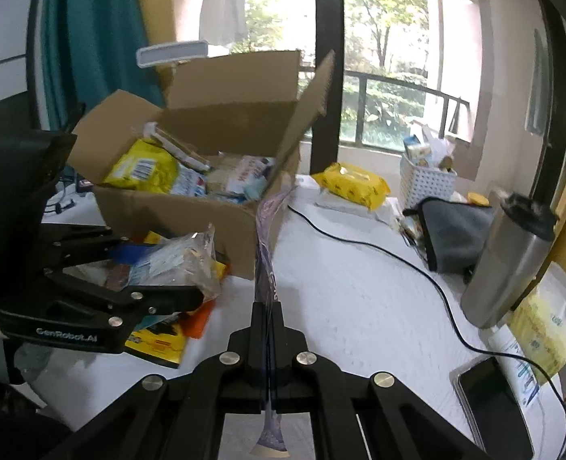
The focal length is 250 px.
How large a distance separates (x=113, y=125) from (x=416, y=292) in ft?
1.82

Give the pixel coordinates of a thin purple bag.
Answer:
(266,254)

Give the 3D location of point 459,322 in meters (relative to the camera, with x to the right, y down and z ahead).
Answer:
(0.229, 0.113, 0.244)

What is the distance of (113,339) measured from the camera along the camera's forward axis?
0.09 metres

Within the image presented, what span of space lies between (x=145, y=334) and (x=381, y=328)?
263mm

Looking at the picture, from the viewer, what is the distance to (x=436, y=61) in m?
1.45

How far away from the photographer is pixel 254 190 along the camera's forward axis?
32.1 cm

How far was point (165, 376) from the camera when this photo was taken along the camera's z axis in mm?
194

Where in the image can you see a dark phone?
(495, 412)

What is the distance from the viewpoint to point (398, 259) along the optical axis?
35.3 centimetres

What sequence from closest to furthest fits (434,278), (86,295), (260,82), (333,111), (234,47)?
(86,295), (434,278), (260,82), (333,111), (234,47)

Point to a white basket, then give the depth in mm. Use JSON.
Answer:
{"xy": [425, 185], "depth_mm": 407}

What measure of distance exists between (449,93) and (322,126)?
1.89m

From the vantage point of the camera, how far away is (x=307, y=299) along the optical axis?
29.4 cm

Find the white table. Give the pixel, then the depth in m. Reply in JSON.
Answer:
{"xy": [349, 285], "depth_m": 0.311}

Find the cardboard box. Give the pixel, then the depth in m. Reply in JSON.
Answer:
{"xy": [187, 213], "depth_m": 0.270}

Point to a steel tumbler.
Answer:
(511, 261)

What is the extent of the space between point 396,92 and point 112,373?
2230mm

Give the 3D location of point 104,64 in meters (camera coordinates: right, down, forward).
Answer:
(-0.457, -0.454, 0.421)

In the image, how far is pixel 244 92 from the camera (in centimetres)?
39.1

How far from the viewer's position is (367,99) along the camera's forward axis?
1.73m

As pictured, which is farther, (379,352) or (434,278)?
(434,278)

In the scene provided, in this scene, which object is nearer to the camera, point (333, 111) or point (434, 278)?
point (434, 278)
